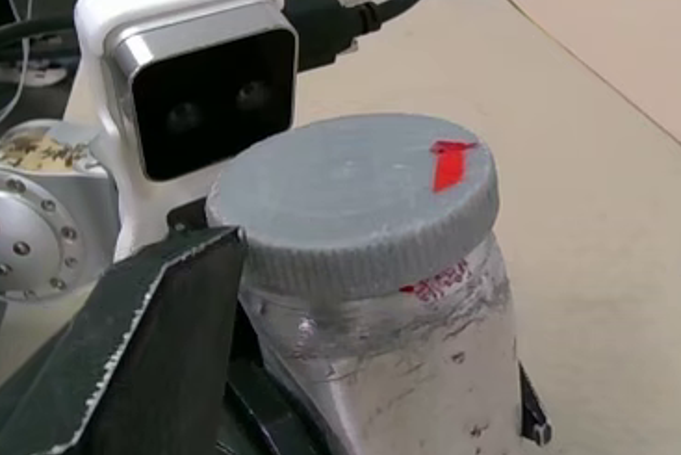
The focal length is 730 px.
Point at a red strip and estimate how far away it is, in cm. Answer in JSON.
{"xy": [451, 151], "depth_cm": 13.5}
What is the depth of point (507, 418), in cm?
14.4
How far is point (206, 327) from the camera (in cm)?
8.6
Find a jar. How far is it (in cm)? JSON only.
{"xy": [377, 290], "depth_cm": 11.6}
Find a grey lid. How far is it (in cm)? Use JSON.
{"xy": [340, 210], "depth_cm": 12.1}
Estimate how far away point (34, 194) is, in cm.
23.9
